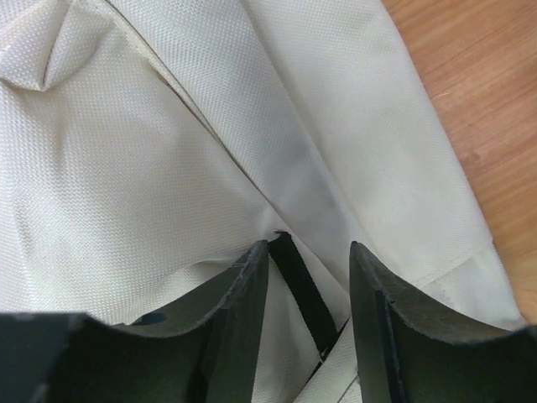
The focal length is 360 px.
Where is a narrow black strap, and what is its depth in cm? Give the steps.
Location: (301, 285)
Edges: (277, 238), (331, 346)
Size in pixels = √((331 − 277)² + (346 − 238)²) = 121 px
Physical size ≈ 5.3 cm
Distance = focal length × physical size / size in pixels = 360 × 5.3 / 121 = 15.8 cm
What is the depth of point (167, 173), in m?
0.123
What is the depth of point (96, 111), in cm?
11.4
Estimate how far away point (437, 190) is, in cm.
16.9
